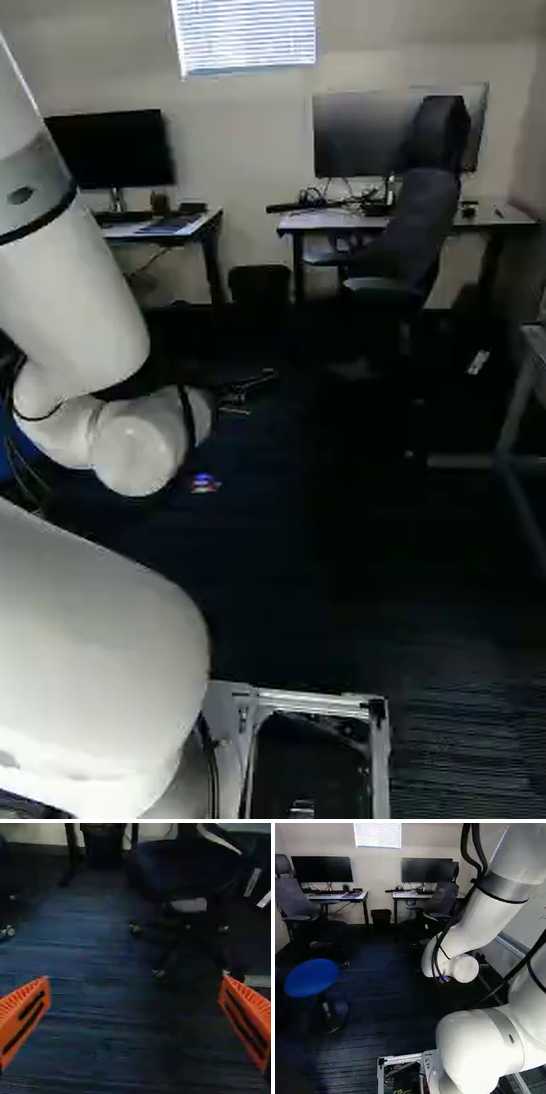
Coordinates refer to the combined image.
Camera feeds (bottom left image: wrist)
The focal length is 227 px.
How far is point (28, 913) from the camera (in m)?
1.544
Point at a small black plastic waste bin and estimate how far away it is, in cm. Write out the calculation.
Location: (105, 838)
Edge pixels: (84, 840), (122, 840)
Size in pixels = 122 - 84 = 38 px
Real size: about 32.0 cm
Distance = focal length * real size / size in pixels = 227 * 32.0 / 38 = 191.2 cm
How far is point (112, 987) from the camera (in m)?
1.137
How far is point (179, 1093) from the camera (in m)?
0.814
